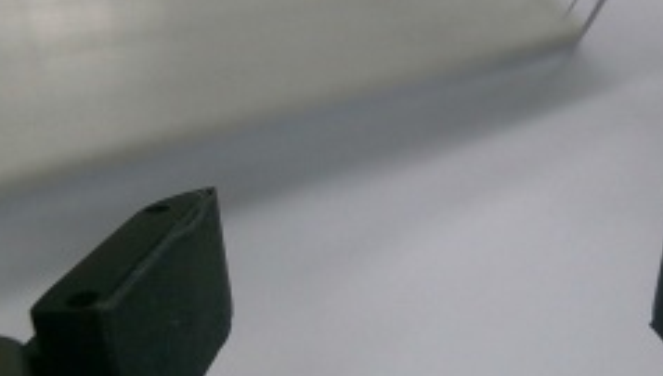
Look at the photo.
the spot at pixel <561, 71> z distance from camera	399 mm
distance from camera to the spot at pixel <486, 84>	370 mm
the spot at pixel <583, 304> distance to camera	275 mm
